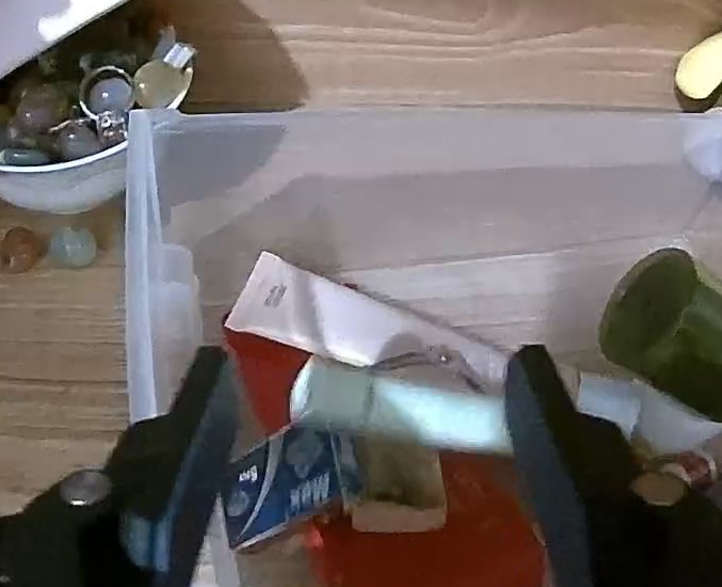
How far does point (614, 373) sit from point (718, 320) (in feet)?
0.238

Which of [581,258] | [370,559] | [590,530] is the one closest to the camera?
[590,530]

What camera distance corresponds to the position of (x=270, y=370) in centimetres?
21.4

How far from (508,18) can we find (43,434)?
0.283 m

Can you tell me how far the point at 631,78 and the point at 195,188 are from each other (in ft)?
0.899

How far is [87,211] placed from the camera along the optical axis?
0.824 ft

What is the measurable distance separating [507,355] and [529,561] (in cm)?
8.4

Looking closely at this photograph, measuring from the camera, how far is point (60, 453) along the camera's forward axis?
19.5 centimetres

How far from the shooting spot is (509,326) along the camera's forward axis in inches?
10.11

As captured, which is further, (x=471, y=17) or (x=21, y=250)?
(x=471, y=17)

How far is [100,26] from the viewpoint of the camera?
0.234m

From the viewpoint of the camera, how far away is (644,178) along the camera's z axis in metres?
0.259

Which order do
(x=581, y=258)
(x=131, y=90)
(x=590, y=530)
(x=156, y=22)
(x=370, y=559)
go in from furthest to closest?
(x=581, y=258)
(x=156, y=22)
(x=131, y=90)
(x=370, y=559)
(x=590, y=530)

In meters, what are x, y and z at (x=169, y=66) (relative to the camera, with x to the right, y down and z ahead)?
(-0.074, -0.085, 0.231)

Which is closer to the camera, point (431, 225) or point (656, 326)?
point (656, 326)

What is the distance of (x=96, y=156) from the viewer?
0.673 feet

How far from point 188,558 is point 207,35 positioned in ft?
0.847

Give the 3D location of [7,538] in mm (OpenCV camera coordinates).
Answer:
(-44, 32, 70)

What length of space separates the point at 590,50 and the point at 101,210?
267 mm

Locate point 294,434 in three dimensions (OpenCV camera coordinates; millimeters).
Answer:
(-18, 39, 177)

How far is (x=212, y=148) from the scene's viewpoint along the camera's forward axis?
196mm

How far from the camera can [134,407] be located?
0.423 ft

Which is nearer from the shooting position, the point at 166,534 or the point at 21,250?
the point at 166,534
